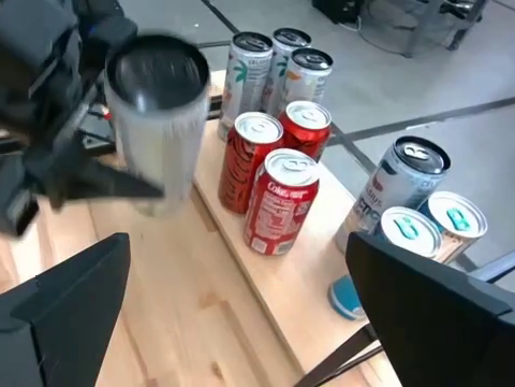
Question: A gripper starting at the camera moves straight at a fixed speed. Which of the black-topped can at (250, 55) or the white can at (157, 68) takes less time to reach?
Answer: The white can

Question: Which sits closer to the frame's left border: the white can at (157, 68) or the black-topped can at (250, 55)?
Answer: The white can

Question: Measuring each object's horizontal distance from the right edge of the image, which is closer, the white can at (157, 68) or the black-topped can at (250, 55)?
Answer: The black-topped can

Question: Suppose a person claims the white can at (157, 68) is farther from the lens than the black-topped can at (250, 55). Is that person wrong or right?
Answer: Wrong

